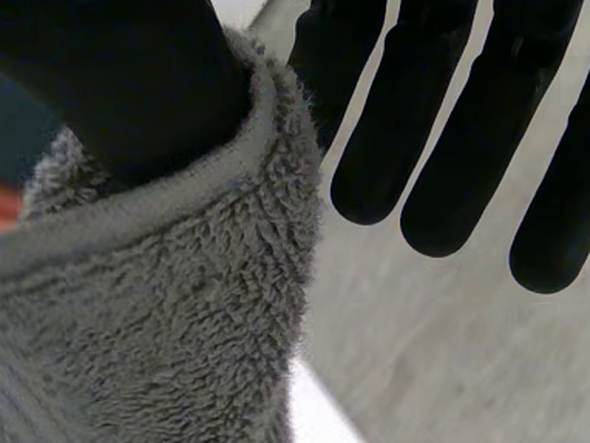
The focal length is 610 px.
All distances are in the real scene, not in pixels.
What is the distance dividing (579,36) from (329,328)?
1.641 ft

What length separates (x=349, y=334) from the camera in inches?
33.21

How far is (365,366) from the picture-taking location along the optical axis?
81.9cm

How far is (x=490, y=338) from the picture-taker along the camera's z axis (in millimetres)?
723

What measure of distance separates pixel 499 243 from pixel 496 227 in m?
0.020

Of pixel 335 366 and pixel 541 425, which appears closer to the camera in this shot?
pixel 541 425

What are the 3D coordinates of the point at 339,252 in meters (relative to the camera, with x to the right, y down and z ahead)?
(0.064, 0.045, 0.879)

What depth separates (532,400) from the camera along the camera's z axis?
678mm

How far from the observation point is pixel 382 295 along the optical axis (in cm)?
82.4

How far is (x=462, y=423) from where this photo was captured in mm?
722

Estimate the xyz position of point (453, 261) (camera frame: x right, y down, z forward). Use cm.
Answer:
(20.4, 5.2, 77.1)

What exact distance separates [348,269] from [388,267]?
6.5cm

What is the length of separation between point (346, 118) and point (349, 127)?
1.7 cm

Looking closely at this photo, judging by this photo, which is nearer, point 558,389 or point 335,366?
point 558,389

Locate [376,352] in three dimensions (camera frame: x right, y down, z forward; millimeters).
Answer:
(110, 179, 813)

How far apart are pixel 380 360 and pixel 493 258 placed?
205 mm

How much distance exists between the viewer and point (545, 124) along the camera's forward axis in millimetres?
733

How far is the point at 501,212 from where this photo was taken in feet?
2.445

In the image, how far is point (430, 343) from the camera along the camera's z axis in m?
0.768

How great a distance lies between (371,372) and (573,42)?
494 millimetres
